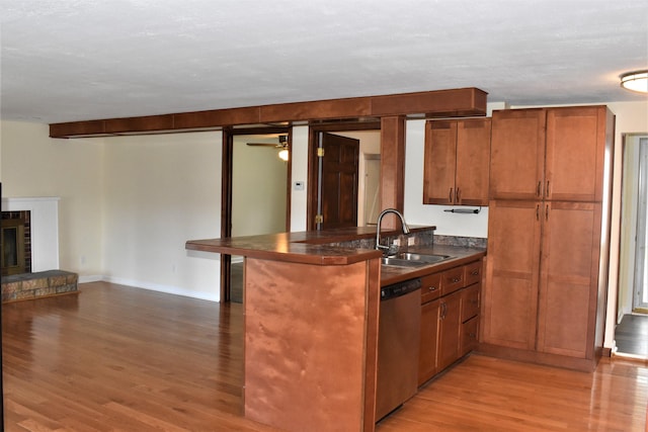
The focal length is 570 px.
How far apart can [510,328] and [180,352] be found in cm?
273

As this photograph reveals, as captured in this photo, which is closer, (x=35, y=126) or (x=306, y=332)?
(x=306, y=332)

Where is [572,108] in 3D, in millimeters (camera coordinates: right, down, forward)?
(1927, -832, 4434)

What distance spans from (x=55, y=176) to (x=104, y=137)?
0.83 m

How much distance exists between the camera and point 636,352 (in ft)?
16.3

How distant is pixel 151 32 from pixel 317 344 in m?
1.85

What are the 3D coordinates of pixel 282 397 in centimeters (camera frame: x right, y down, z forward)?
(-23, 103, 324)

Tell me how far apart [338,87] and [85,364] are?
2855 millimetres

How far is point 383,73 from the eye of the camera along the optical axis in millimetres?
3787

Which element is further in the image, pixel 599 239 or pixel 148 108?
pixel 148 108

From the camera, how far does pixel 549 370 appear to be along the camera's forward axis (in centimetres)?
448

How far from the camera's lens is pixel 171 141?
24.0ft

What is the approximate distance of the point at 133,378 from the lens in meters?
4.07

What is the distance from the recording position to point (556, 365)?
457 cm

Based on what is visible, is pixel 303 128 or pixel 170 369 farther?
pixel 303 128

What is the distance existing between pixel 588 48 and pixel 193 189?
5.13 m

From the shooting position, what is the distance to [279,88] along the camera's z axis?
14.6 ft

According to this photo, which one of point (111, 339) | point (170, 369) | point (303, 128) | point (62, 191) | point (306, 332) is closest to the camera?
point (306, 332)

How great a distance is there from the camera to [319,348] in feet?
10.2

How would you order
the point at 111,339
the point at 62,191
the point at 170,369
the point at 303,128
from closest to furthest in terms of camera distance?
the point at 170,369, the point at 111,339, the point at 303,128, the point at 62,191

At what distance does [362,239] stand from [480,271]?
1.23m

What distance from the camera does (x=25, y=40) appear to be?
10.2ft

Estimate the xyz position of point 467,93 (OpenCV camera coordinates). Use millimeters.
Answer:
(1067, -913, 4262)
